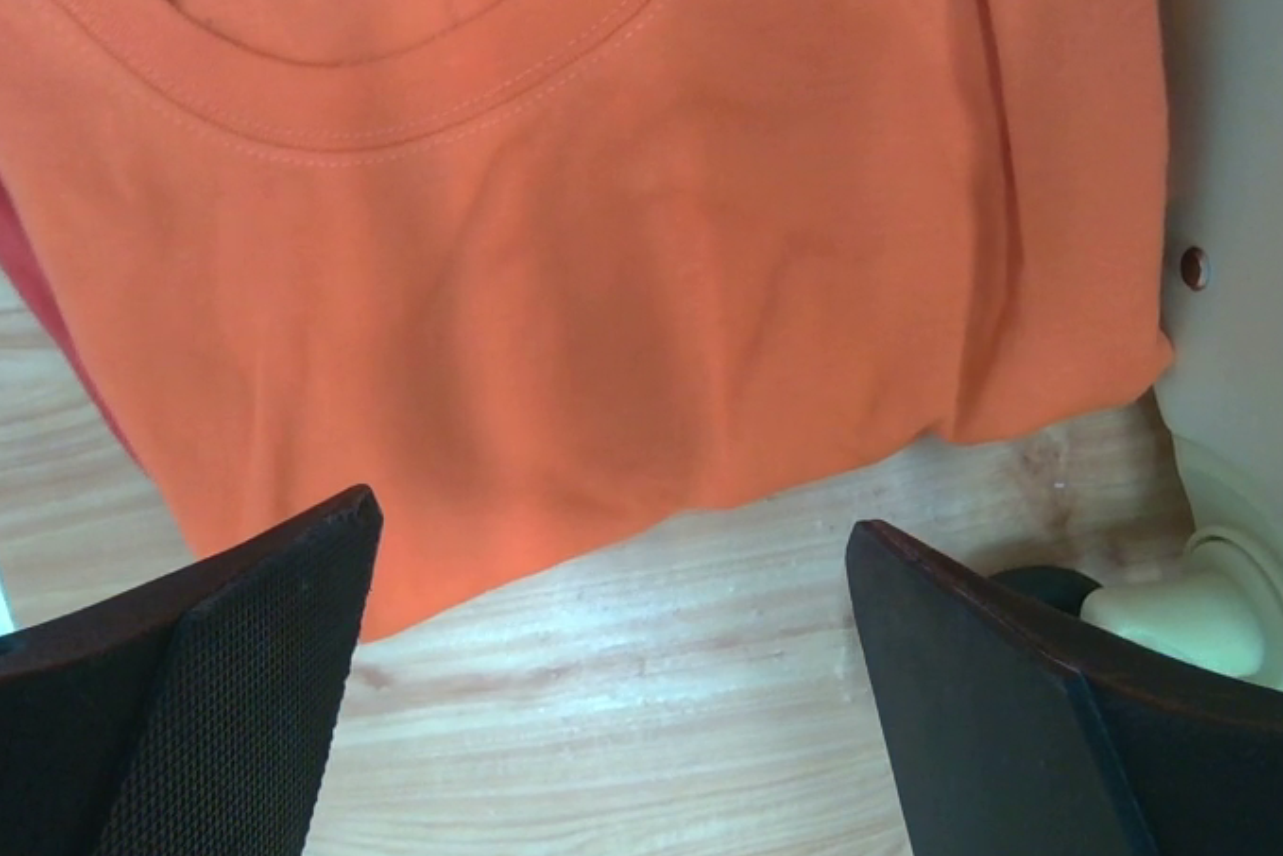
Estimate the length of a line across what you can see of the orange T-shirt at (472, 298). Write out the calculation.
Actual size ≈ 25.7 cm
Endpoints: (59, 298), (1157, 298)
Size in pixels = 1157 - 59 = 1098 px
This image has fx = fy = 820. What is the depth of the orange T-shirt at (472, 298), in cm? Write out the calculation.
Depth = focal length × actual size / size in pixels = 820 × 25.7 / 1098 = 19.2 cm
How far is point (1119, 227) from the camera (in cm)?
16.2
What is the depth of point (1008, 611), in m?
0.101
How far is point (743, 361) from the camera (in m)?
0.202
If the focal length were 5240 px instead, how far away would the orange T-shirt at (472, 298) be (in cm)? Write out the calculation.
Depth = focal length × actual size / size in pixels = 5240 × 25.7 / 1098 = 122.6 cm
